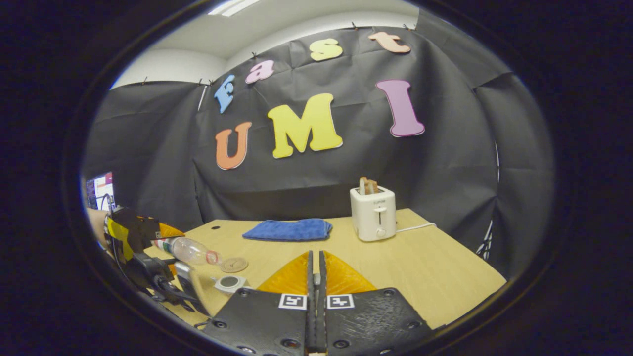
1. The wooden table at [435, 267]: less than 10 cm from camera?
A: No
B: Yes
A: No
2. The folded blue cloth at [289, 230]: less than 100 cm from camera?
A: Yes
B: No
A: Yes
3. The point at [196, 224]: less than 50 cm from camera?
A: No
B: Yes
A: No
4. The coaster at [233, 265]: less than 20 cm from camera?
A: No
B: Yes
A: No
5. The white toaster at [373, 212]: less than 60 cm from camera?
A: No
B: Yes
B: Yes
